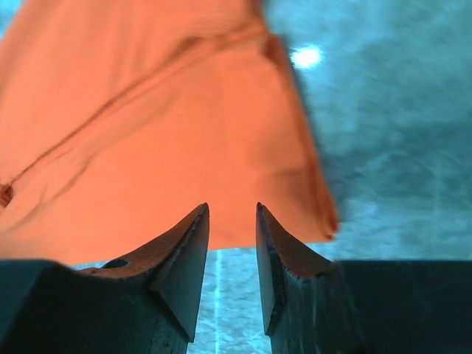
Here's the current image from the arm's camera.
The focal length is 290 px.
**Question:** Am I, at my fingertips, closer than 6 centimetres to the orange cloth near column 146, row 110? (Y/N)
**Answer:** N

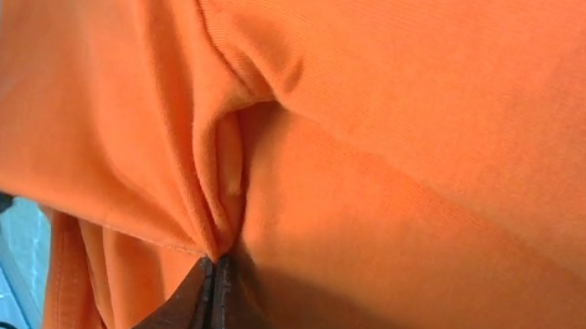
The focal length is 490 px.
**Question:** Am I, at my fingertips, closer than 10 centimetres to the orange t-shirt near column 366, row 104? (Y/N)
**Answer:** Y

